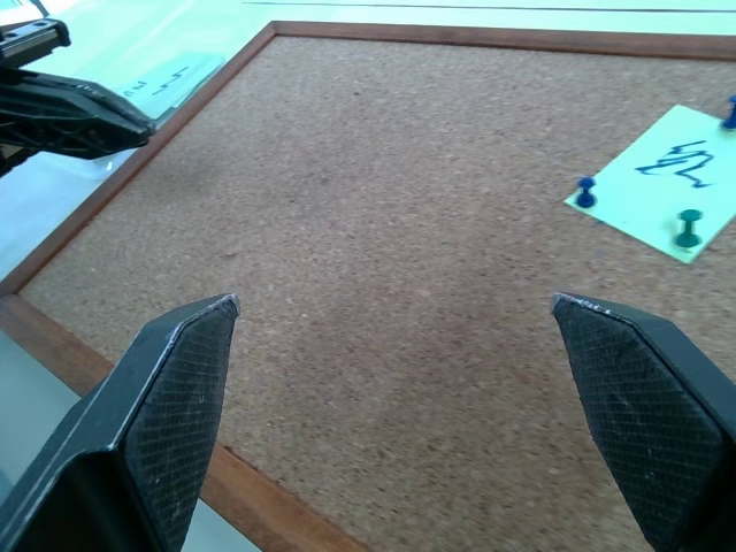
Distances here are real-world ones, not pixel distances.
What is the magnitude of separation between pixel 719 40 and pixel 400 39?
17.7 centimetres

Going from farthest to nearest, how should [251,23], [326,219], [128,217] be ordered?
[251,23] > [128,217] > [326,219]

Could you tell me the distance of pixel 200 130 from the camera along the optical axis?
0.31 metres

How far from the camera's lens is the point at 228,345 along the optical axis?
3.79 inches

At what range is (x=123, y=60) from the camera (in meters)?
0.43

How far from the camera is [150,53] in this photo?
1.393 feet

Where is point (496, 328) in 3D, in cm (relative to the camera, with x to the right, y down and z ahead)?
(5.0, 1.9, 16.9)

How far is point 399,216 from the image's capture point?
0.704 feet

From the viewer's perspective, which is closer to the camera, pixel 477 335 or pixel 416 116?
pixel 477 335

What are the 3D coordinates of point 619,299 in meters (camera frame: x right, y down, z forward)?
(0.092, 0.008, 0.161)

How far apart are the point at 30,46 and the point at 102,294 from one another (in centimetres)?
12.5

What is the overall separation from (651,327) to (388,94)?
23.5 centimetres

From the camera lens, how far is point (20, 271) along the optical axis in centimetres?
27.1

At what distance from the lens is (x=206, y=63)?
0.38 m

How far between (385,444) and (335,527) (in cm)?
3.1

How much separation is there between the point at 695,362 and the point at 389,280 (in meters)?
0.14

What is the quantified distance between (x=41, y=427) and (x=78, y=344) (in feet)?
0.13

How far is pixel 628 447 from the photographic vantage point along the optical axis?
7.5cm

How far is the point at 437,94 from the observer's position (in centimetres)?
25.9

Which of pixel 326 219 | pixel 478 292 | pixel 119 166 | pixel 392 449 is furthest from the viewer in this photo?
pixel 119 166

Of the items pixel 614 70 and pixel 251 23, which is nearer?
pixel 614 70

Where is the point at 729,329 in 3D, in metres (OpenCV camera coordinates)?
(0.120, 0.017, 0.145)

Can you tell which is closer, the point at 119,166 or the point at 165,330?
the point at 165,330
